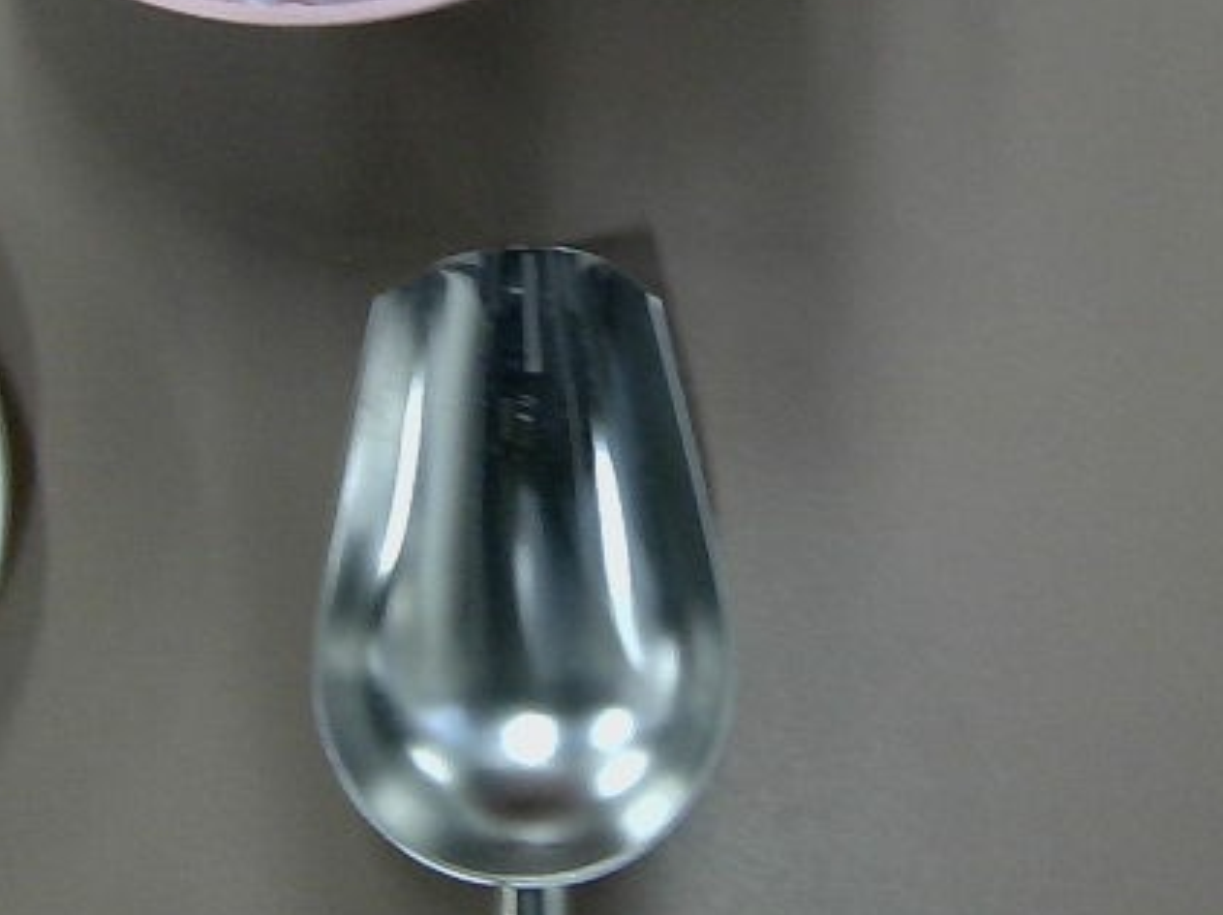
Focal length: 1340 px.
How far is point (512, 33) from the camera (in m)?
0.340
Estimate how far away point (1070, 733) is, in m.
0.329
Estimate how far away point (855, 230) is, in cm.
33.3
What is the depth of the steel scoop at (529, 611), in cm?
32.3
